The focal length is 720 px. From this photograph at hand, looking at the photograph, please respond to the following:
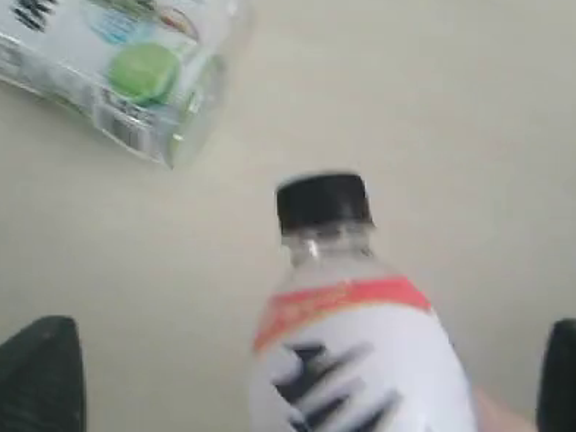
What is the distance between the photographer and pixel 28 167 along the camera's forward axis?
0.427 m

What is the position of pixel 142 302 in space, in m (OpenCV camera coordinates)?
(-0.081, 0.048, 0.411)

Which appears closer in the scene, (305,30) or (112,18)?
(112,18)

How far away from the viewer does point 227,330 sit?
1.344 ft

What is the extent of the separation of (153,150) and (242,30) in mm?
114

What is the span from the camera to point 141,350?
404 mm

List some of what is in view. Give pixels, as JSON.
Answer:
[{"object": "pink bottle", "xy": [358, 418]}]

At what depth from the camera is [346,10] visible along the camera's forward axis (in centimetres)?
46.6

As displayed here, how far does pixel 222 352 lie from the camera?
40.6cm

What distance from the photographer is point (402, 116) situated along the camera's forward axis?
1.471 ft

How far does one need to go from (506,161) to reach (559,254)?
64 mm

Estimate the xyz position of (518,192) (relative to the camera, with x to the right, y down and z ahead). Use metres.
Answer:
(0.141, -0.014, 0.439)

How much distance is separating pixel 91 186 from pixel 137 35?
9.5 centimetres

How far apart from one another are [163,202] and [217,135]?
0.053m

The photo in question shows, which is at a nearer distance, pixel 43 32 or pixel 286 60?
pixel 43 32

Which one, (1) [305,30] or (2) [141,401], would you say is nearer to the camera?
(2) [141,401]

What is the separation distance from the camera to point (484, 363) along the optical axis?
41.1 cm

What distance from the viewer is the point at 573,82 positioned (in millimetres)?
461
